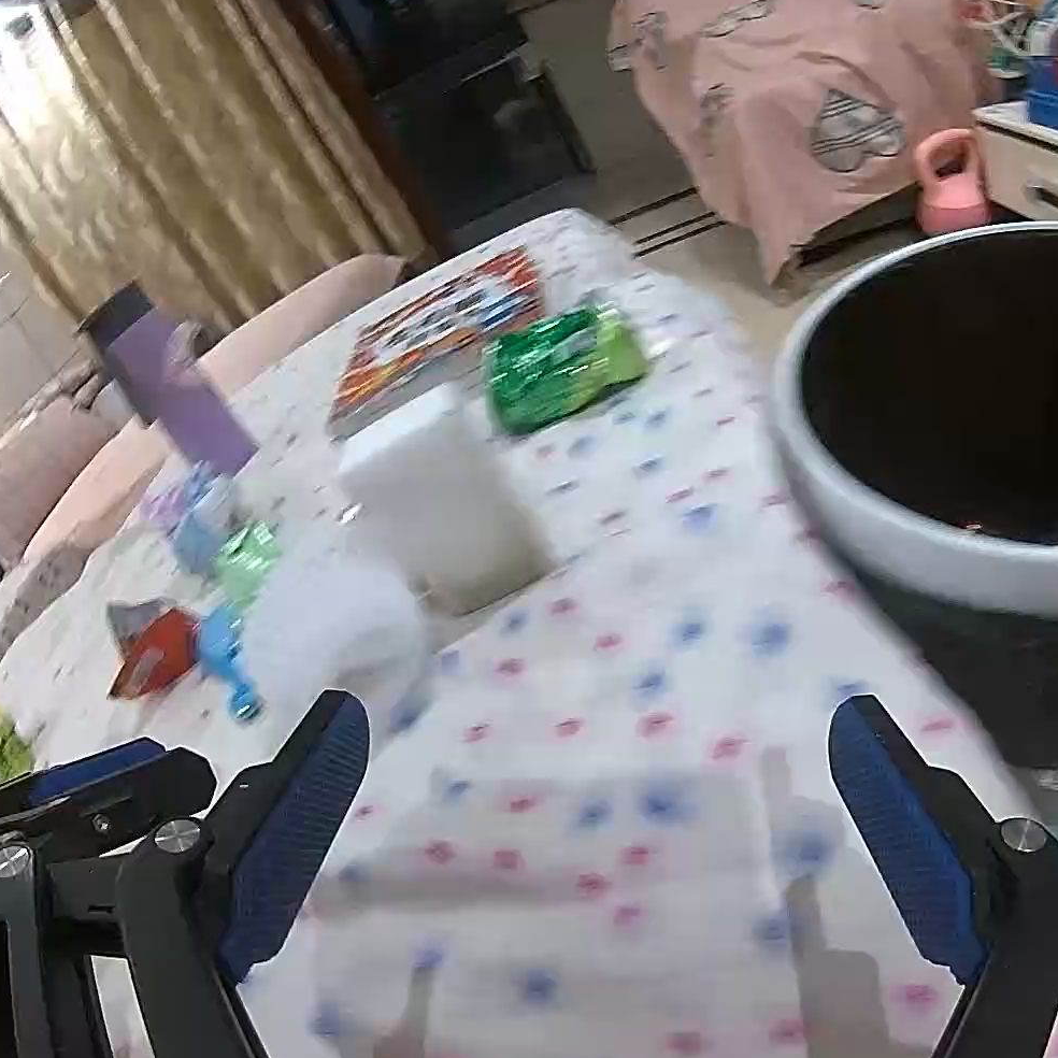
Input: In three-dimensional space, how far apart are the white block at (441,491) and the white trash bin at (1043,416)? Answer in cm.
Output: approx. 28cm
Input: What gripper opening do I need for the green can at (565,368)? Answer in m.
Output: approx. 0.08m
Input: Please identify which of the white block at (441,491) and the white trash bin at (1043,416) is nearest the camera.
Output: the white block
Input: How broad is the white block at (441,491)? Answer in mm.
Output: approx. 52mm
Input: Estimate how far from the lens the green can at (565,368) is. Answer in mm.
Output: approx. 317mm
